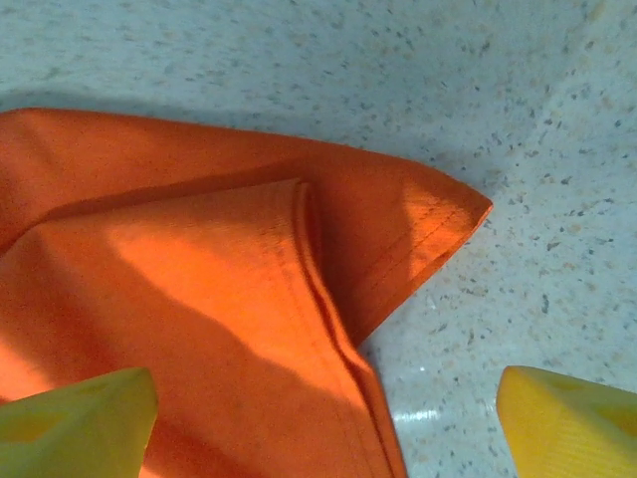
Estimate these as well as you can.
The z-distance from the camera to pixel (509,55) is 150 millimeters.
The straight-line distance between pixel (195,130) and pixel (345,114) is 68 millimeters.
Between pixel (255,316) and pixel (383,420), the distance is 77 millimeters.
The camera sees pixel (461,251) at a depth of 163 millimeters.
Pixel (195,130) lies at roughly 176 millimeters from the camera.
